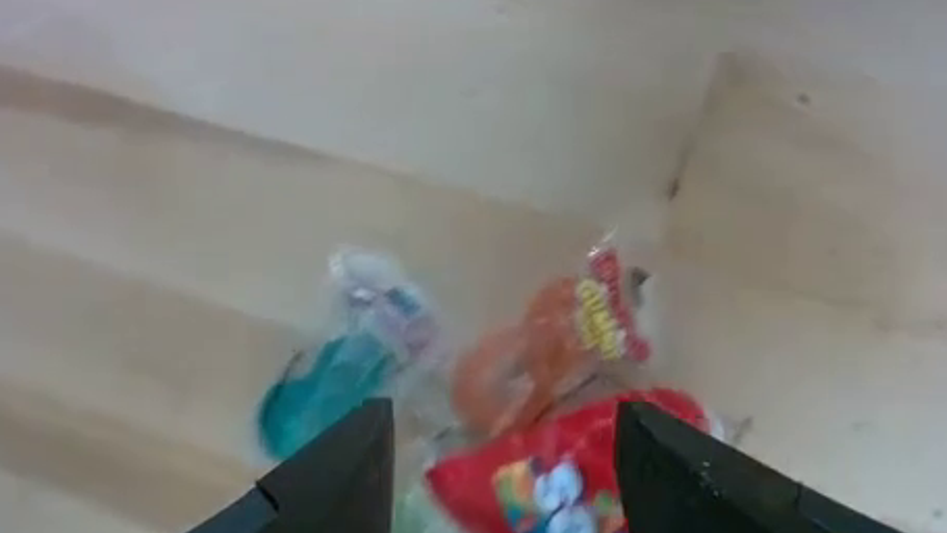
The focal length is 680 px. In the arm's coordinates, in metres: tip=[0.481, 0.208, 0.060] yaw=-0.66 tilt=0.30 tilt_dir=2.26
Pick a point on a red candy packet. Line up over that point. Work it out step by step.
Red candy packet: at (529, 492)
Where the gripper would land: (572, 337)
Error right in the picture: about -0.004 m
Error up in the picture: about -0.029 m
Picture right, in the arm's axes = (cos(yaw), sin(yaw)) = (cos(-0.66), sin(-0.66)) = (0.790, -0.613)
Picture up, in the arm's axes = (-sin(yaw), cos(yaw)) = (0.613, 0.790)
Move = error right * picture right + error up * picture up = -0.004 * (0.790, -0.613) + (-0.029) * (0.613, 0.790) = (-0.021, -0.020) m
Target = tip + move = (0.481, 0.208) + (-0.021, -0.020) = (0.460, 0.188) m
Length of the move = sqrt((-0.021)^2 + (-0.020)^2) = 0.029 m
Already lined up (within 0.02 m)? 0.029 >= 0.02, so no
